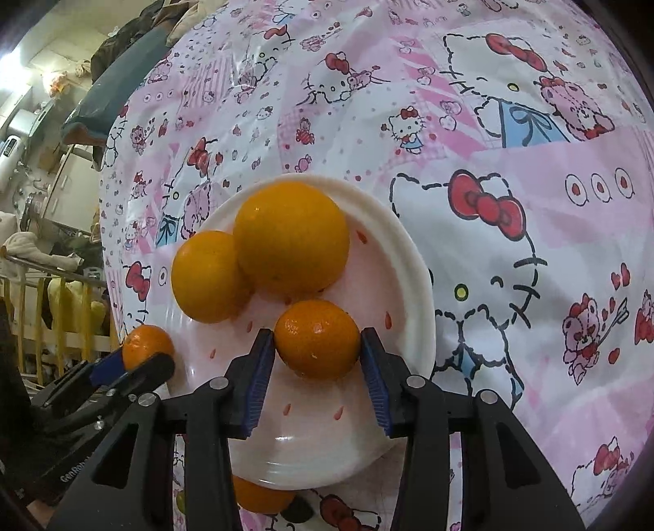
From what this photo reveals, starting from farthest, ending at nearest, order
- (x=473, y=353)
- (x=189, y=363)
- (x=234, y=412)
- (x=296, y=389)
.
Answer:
(x=189, y=363), (x=296, y=389), (x=473, y=353), (x=234, y=412)

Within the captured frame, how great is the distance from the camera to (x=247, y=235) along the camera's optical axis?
0.122 meters

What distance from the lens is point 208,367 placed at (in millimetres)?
176

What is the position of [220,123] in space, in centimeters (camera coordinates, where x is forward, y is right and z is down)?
(23.7, -11.1, -17.1)

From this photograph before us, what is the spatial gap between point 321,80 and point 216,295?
7.08 inches

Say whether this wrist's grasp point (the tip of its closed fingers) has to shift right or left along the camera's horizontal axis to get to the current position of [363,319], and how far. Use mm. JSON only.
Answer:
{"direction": "right", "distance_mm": 24}

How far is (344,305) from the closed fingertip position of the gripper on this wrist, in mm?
26

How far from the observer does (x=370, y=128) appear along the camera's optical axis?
145 mm

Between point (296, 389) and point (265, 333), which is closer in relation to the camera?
point (265, 333)

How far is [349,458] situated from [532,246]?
0.132 meters

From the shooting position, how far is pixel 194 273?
0.135 meters

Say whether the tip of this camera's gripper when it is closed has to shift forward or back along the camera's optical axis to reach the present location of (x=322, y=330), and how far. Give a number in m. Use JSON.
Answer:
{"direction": "back", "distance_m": 0.024}

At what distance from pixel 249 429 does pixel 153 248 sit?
0.251m

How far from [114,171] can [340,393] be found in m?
0.458

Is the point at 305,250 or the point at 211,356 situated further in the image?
the point at 211,356

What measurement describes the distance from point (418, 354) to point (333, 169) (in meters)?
0.124

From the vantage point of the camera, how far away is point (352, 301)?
0.139m

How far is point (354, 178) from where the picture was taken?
0.146 m

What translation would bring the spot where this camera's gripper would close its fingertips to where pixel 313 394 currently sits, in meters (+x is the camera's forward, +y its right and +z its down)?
(0.008, -0.003, 0.036)

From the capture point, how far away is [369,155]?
0.142 m

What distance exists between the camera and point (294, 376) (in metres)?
0.147

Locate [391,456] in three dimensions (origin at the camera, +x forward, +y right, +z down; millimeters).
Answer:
(99, 37, 93)

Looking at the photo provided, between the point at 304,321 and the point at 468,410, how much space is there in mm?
76

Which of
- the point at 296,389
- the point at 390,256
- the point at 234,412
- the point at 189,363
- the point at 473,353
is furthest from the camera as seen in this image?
the point at 189,363

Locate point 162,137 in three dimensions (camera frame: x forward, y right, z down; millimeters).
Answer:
(289, -234, -204)

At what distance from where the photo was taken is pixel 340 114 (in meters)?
0.161

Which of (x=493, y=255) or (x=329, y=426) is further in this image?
(x=329, y=426)
